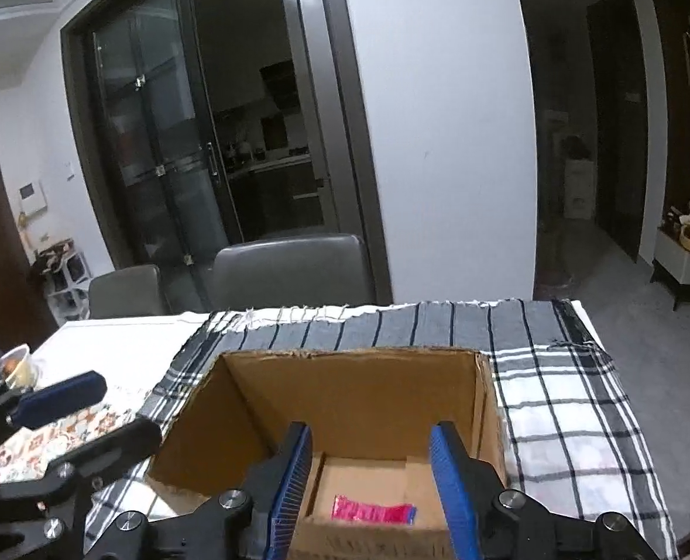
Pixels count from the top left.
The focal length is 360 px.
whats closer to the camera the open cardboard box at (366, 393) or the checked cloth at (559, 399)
In this photo, of the open cardboard box at (366, 393) and the checked cloth at (559, 399), the one closer to the camera is the open cardboard box.
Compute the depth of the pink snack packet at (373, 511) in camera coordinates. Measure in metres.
From the lens, the pink snack packet at (373, 511) is about 0.278 meters away.
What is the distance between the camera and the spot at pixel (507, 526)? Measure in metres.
The spot at pixel (507, 526) appears at a camera distance of 0.062 meters.
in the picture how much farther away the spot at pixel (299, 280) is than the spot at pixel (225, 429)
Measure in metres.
Seen from the camera, the spot at pixel (299, 280) lies further off than the spot at pixel (225, 429) by about 0.428 meters.
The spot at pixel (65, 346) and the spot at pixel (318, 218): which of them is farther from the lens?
As for the spot at pixel (65, 346) and the spot at pixel (318, 218), the farther away is the spot at pixel (318, 218).
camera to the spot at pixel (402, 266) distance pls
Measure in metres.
The range from the camera to the spot at pixel (402, 266) is 1.447 meters.
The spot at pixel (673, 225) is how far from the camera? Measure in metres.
Measured from the camera, the spot at pixel (673, 225) is 1.473 meters away.
